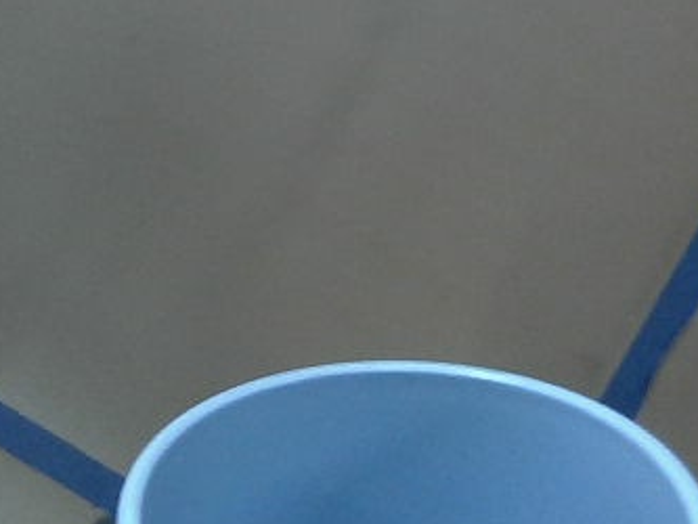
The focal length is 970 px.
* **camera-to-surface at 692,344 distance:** 10 in.
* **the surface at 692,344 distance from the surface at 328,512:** 5 in.
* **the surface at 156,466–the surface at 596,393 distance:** 5 in.
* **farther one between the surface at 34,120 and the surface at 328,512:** The surface at 34,120.
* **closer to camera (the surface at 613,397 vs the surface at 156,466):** The surface at 156,466.
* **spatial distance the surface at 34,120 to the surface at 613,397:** 7 in.
